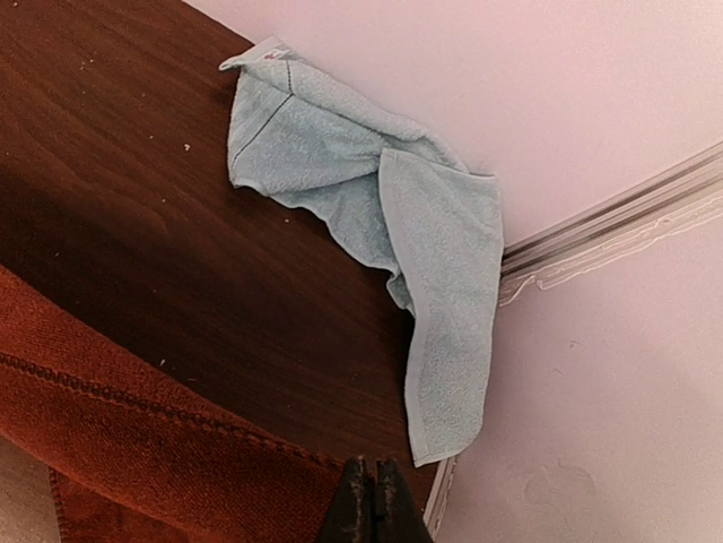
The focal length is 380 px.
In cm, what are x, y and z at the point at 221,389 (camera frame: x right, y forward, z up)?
(-9.9, 24.1, -8.2)

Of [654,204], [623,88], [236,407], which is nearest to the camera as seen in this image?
[236,407]

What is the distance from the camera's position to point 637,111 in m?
0.275

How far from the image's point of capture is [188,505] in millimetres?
111

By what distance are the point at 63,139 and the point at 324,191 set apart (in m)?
0.229

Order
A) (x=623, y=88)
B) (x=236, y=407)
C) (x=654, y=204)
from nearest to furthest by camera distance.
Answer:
1. (x=236, y=407)
2. (x=623, y=88)
3. (x=654, y=204)

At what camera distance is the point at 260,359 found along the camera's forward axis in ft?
0.865

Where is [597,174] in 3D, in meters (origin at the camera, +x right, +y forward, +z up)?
(0.244, 0.348, 0.100)

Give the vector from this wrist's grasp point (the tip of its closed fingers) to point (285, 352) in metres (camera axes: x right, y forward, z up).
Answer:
(-0.062, 0.184, -0.007)

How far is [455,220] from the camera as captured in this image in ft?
1.279

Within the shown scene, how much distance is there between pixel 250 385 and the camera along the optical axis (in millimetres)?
253

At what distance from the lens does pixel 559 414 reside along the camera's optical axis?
0.313m

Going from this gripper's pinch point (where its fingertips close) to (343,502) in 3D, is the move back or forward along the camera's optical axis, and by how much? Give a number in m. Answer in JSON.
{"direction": "back", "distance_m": 0.023}

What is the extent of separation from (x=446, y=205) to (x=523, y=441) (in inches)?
9.92

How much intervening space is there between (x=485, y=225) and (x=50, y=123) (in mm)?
433

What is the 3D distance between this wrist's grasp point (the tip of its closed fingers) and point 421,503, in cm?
25.4

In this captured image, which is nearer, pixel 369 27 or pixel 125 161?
pixel 125 161

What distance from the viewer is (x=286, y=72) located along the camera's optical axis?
30.3cm

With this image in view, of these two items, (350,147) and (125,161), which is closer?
(125,161)

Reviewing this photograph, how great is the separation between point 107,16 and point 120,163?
0.189 meters

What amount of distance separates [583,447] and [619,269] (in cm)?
18.6

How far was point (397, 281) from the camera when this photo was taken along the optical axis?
1.134 feet

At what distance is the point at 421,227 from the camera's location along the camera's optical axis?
0.363 m

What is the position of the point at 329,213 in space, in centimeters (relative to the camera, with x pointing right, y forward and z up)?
(-3.2, 32.5, 4.8)

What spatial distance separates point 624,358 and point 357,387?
0.792 ft

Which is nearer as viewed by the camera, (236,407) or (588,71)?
(236,407)

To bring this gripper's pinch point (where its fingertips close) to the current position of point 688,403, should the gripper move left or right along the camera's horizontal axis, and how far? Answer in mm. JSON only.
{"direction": "right", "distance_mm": 247}
